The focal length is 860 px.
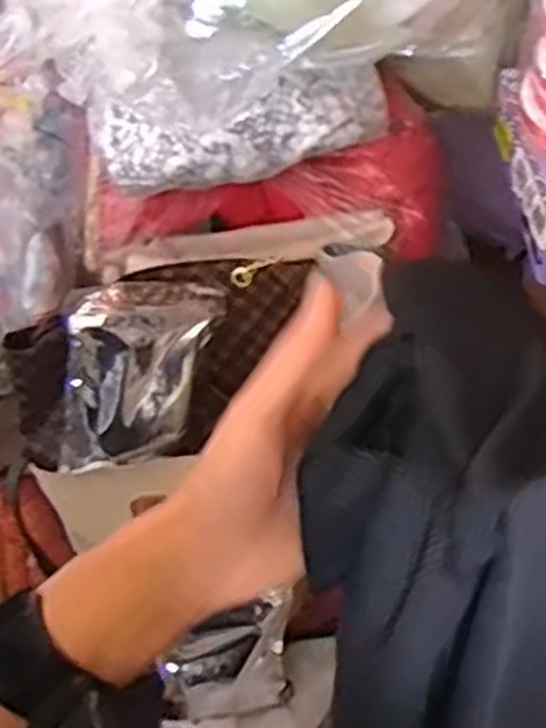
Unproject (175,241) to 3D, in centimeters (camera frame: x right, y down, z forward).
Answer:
(-9.7, -12.3, 85.2)

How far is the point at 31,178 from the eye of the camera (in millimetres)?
813

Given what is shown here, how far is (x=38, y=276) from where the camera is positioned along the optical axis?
0.809 meters

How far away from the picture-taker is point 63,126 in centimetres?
82.3

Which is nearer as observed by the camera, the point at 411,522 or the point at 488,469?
the point at 488,469

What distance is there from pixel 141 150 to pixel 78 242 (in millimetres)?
135

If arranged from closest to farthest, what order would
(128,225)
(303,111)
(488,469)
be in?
(488,469) → (303,111) → (128,225)

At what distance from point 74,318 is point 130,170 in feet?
0.477

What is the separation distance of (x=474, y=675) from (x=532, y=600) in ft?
0.130

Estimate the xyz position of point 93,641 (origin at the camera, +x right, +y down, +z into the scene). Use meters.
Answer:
(-0.075, 0.114, 0.360)

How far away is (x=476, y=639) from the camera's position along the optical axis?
13.85 inches

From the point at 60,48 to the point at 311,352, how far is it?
55.1cm

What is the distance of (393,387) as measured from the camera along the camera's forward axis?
0.327 meters

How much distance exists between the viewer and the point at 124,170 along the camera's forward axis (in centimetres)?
77.6

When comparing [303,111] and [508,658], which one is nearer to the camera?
[508,658]

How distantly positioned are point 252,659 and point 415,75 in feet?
2.161

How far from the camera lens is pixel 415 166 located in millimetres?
872

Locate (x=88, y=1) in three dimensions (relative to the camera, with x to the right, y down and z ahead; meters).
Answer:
(-0.156, -0.307, 0.707)

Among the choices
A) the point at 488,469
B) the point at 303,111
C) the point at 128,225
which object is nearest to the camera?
the point at 488,469

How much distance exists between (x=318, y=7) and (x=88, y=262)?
1.175ft

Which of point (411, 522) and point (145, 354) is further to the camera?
point (145, 354)

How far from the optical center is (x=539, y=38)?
0.735 metres

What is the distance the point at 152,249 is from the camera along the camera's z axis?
2.782 feet
